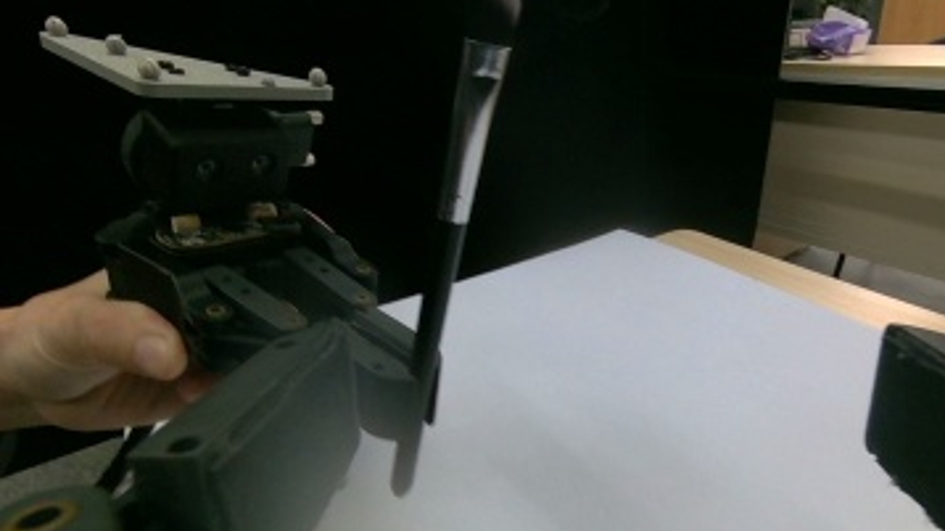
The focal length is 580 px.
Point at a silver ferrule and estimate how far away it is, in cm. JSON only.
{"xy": [484, 64], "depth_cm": 12.1}
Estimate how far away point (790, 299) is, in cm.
49.1
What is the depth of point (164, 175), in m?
0.185
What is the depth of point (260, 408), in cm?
6.6
